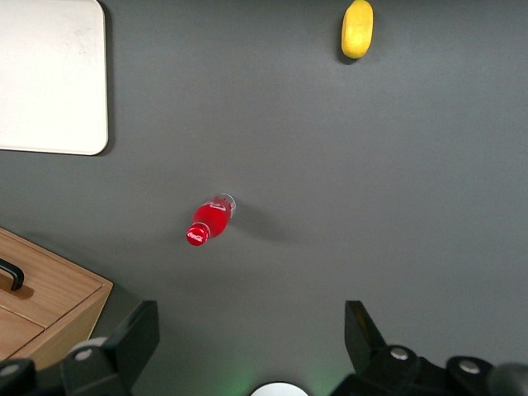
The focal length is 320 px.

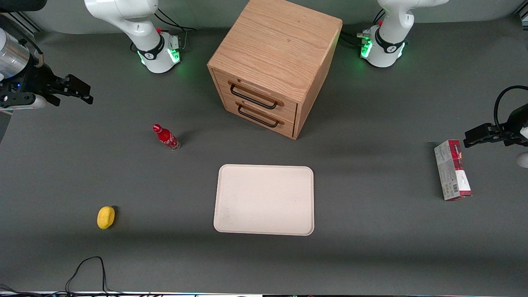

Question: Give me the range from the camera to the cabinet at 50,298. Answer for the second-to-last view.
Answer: 52.8 cm

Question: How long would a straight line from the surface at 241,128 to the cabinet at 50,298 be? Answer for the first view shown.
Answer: 43.6 cm

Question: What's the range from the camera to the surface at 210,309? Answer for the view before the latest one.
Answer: 64.2 cm

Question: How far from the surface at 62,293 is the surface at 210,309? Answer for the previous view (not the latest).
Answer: 26.7 cm

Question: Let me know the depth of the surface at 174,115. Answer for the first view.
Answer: 57.1 cm

